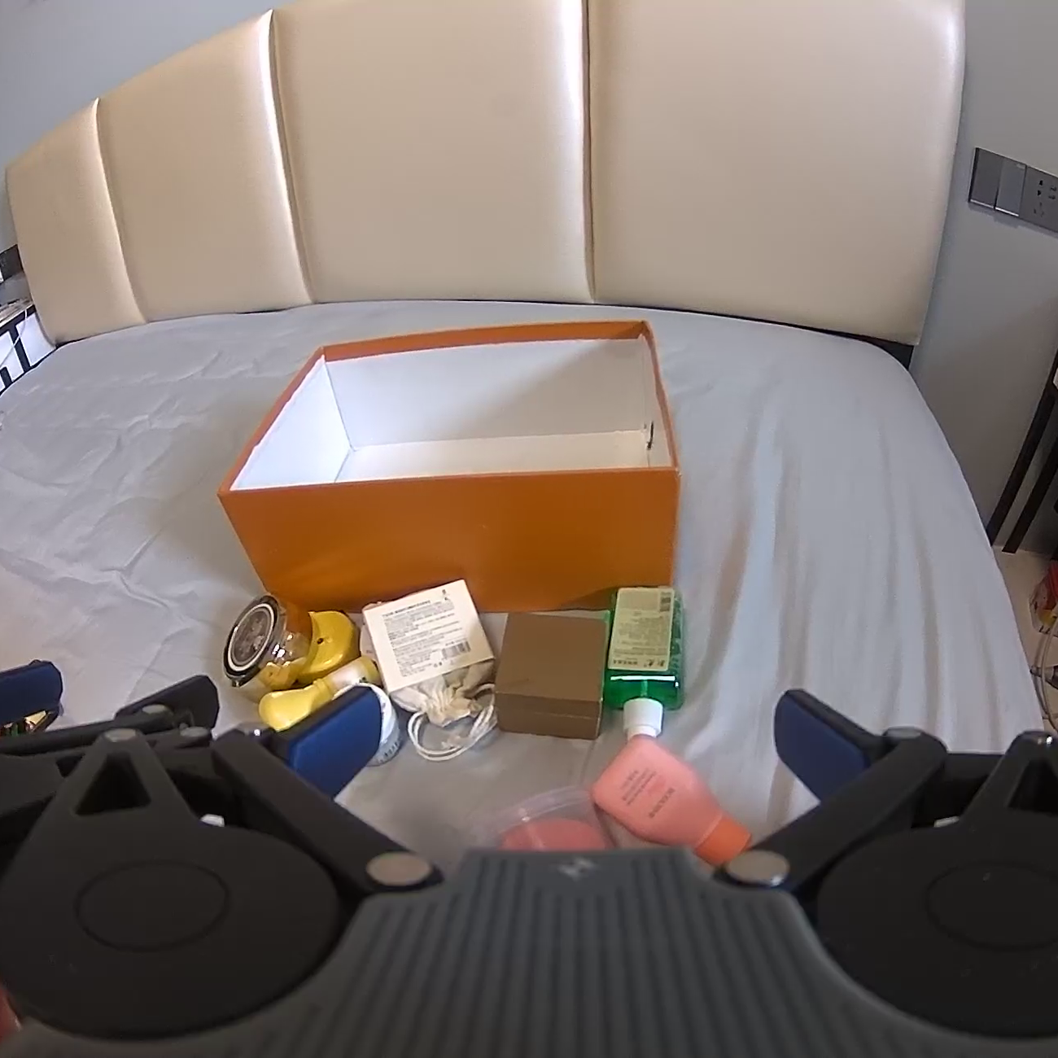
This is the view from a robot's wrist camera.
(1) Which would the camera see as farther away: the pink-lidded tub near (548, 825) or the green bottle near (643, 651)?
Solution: I'd go with the green bottle.
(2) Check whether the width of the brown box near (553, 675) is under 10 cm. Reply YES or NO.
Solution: YES
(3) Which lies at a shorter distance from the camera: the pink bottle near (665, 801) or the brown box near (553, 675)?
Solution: The pink bottle, it seems.
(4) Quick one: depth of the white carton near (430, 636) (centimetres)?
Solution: Approximately 35.7 cm.
